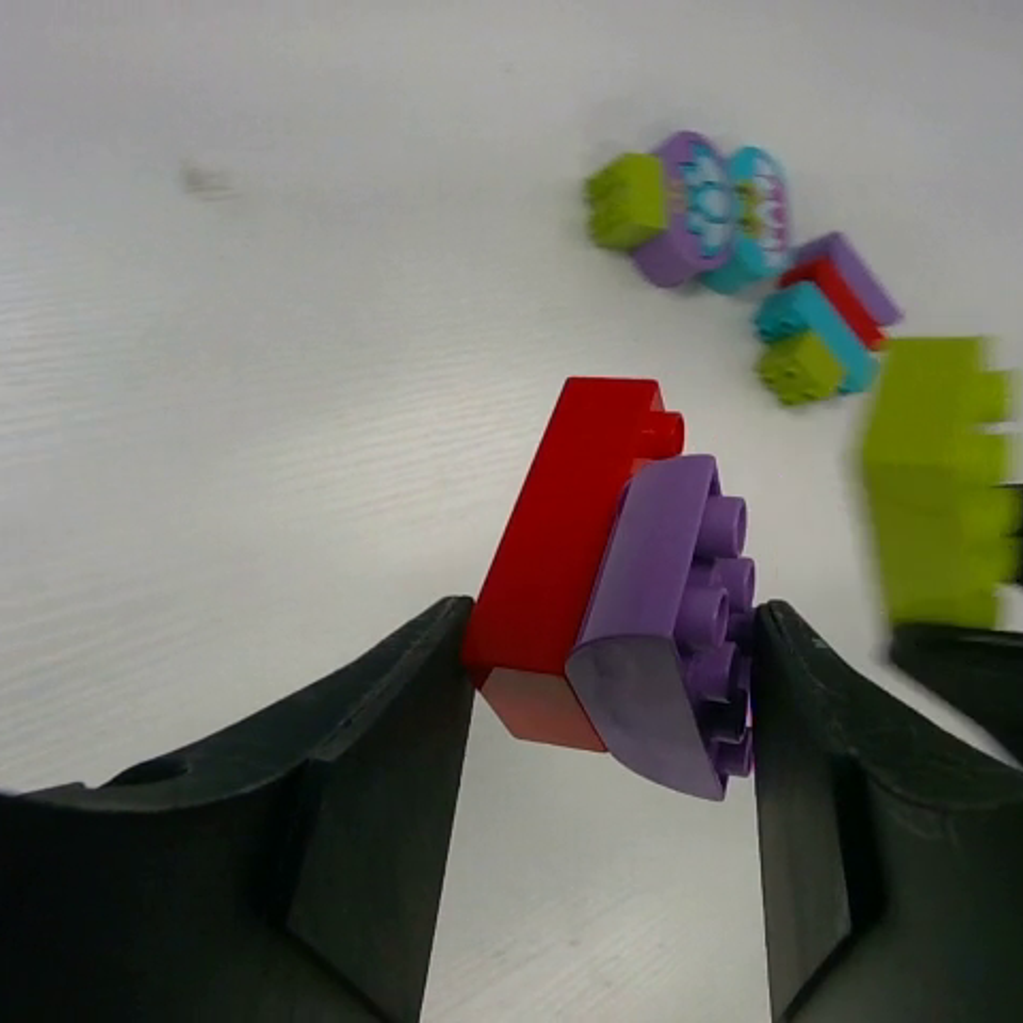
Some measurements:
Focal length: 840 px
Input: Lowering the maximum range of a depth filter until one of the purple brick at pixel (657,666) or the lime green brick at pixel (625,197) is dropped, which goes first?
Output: The lime green brick.
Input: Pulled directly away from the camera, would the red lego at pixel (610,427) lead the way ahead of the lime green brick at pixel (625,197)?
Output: No.
